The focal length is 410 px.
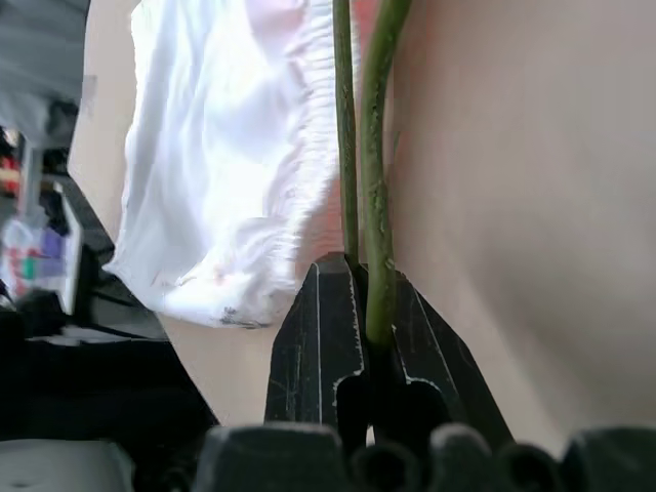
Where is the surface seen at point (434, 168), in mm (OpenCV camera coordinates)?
(39, -26, 142)

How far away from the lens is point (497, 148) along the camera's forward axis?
0.413 ft

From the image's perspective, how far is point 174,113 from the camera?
1.011 ft

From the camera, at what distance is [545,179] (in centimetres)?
11.6

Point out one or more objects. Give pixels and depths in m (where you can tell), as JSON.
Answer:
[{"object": "white shorts", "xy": [220, 164], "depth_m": 0.244}, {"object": "wire hanger", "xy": [377, 153]}, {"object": "tan desk", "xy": [523, 174], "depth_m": 0.120}]

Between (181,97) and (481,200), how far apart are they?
247mm

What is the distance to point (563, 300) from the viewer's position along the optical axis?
4.36 inches

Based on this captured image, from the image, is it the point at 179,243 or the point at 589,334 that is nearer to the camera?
the point at 589,334

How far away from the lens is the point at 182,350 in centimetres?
28.6

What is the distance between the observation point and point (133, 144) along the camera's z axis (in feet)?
1.12

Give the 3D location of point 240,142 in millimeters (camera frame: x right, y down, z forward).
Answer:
(-45, -55, 221)

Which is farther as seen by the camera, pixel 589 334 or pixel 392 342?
pixel 589 334

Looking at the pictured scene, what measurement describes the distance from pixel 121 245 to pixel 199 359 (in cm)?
15.4

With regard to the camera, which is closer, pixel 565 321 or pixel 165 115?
pixel 565 321

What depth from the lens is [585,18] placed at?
0.11 metres

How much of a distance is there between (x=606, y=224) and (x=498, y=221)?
28 millimetres

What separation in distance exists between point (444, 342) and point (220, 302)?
14.8 cm

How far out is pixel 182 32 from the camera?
0.29 m
